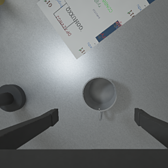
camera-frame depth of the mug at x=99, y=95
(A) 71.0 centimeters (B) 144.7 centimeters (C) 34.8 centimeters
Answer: C
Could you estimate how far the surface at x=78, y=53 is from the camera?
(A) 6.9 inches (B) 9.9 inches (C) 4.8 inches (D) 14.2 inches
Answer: D
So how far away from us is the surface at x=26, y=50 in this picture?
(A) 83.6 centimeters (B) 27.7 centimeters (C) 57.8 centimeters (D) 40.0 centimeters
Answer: D
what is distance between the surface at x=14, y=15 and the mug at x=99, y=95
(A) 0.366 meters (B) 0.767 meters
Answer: A
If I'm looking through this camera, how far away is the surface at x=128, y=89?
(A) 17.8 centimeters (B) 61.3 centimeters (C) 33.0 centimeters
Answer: C
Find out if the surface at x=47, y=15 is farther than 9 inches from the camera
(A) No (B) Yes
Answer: B
